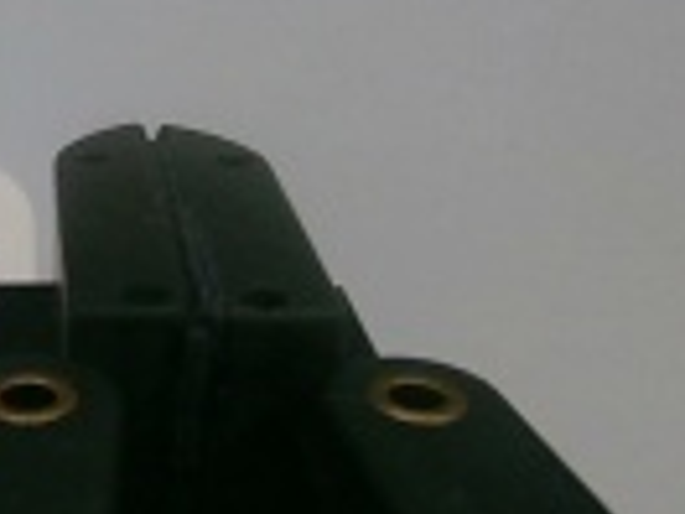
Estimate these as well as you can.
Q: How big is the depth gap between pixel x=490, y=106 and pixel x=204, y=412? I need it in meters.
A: 0.219 m
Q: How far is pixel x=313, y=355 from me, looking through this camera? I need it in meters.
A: 0.086 m
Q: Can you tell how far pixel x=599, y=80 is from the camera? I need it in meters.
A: 0.319 m
